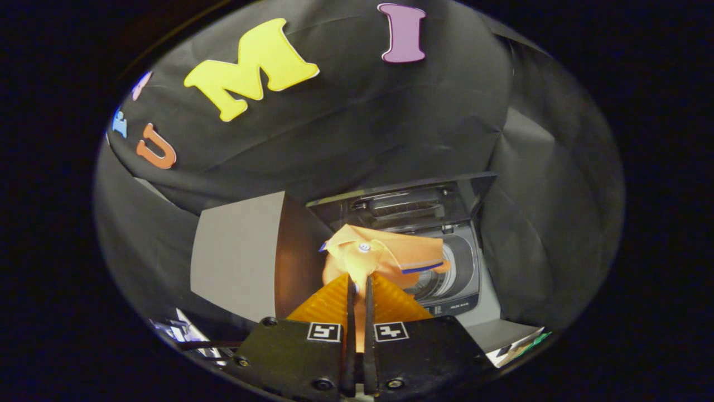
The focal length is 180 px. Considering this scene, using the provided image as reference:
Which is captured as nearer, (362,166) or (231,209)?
(231,209)

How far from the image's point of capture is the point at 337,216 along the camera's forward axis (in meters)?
0.377

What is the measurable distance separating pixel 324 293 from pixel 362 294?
0.099 ft

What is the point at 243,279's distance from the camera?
10.51 inches

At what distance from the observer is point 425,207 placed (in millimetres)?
343

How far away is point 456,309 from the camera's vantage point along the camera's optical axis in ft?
1.130

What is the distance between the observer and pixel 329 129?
1.782ft

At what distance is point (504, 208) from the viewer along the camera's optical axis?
600 millimetres

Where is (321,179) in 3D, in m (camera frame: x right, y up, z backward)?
(-0.186, 0.125, -0.793)

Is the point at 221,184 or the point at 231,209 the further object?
the point at 221,184

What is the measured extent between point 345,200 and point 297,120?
0.370 metres

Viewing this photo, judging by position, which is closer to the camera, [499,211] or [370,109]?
[370,109]

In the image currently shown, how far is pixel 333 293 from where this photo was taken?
108 mm

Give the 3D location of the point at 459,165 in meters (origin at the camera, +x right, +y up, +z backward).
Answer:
(0.444, 0.200, -0.719)

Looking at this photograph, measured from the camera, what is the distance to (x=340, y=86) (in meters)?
0.380

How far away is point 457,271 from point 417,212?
9.65 inches

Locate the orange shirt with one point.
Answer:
(379,254)

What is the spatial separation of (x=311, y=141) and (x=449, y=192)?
495mm
